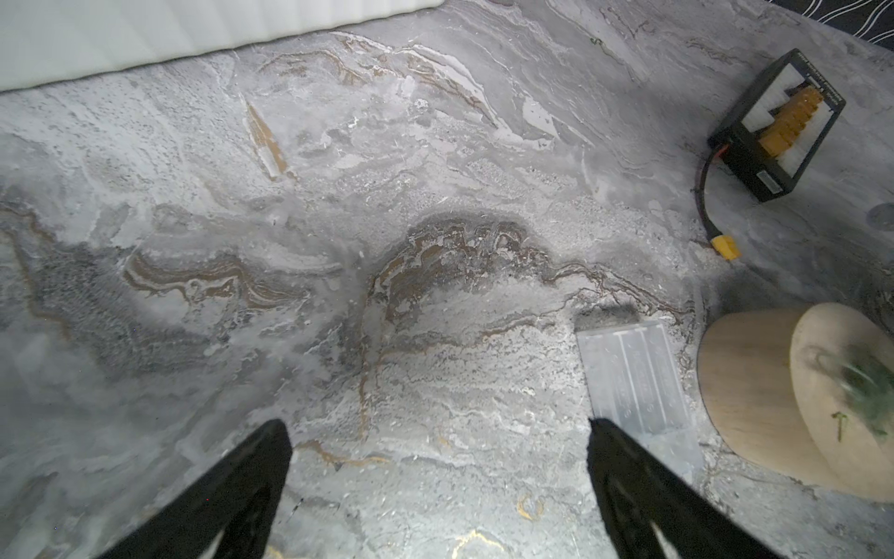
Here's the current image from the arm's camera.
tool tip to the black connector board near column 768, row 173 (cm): 32.2
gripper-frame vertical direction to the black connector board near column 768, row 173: up
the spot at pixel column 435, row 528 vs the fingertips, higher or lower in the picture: lower
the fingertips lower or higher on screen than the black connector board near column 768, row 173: lower
